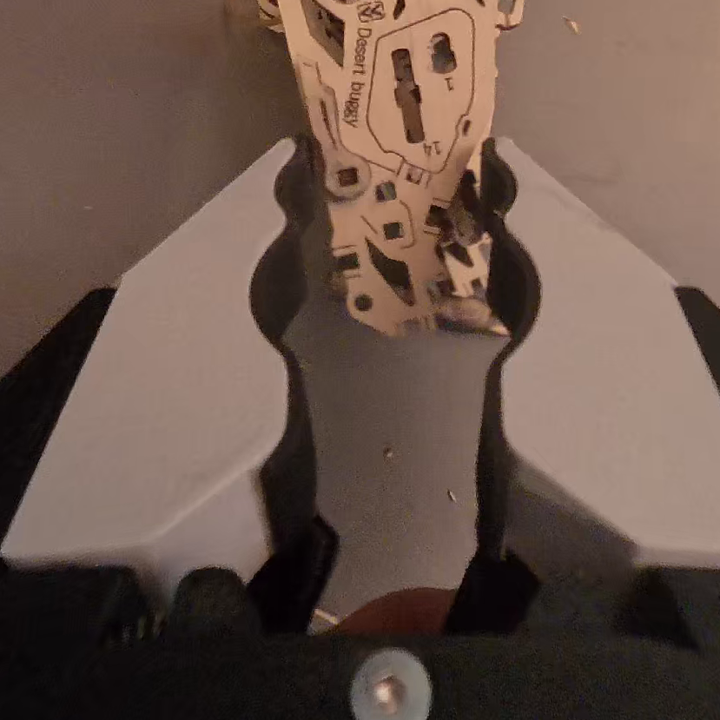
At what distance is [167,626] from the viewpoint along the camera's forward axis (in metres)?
0.073

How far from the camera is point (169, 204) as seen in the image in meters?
0.189

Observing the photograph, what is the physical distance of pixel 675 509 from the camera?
6.9cm

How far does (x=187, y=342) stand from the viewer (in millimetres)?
87

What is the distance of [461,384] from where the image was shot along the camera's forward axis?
18.9 cm

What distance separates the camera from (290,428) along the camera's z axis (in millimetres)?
78

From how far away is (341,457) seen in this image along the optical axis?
0.639 ft
